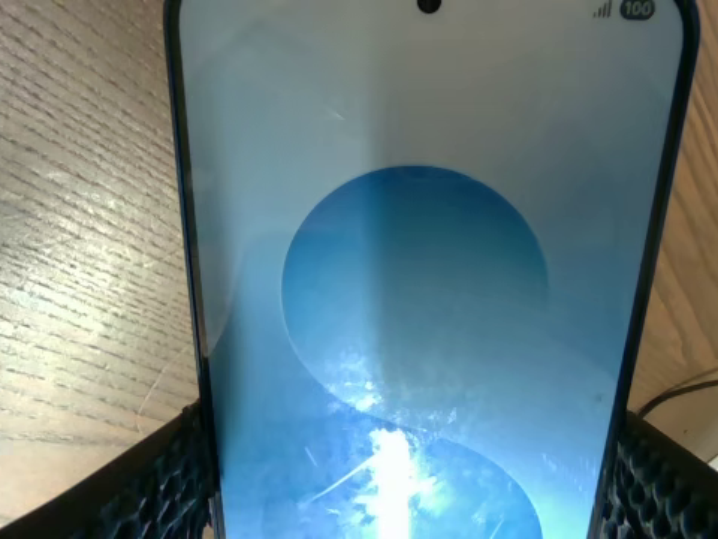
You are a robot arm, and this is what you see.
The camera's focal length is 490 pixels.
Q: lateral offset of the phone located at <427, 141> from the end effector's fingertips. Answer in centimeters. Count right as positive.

0.3

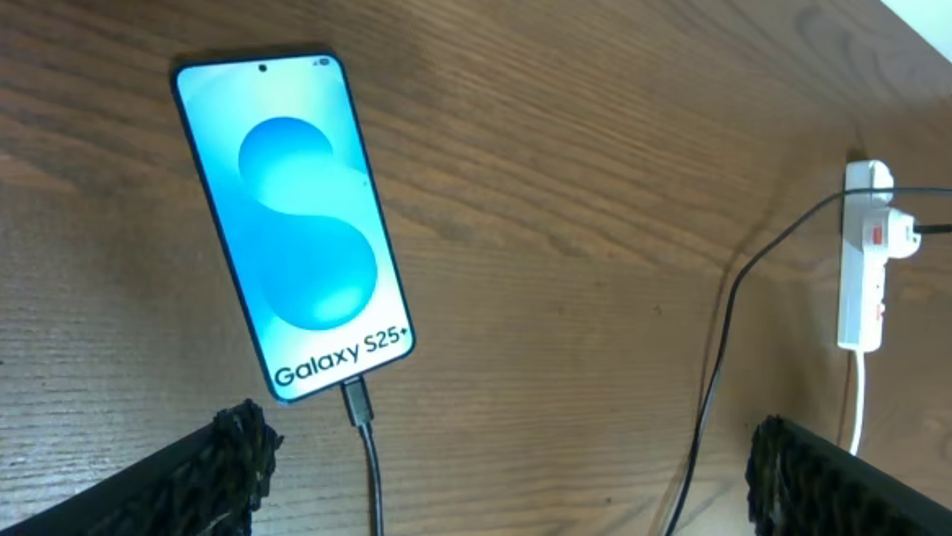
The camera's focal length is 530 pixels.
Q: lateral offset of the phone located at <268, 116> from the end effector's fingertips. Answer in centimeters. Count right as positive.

-10.9

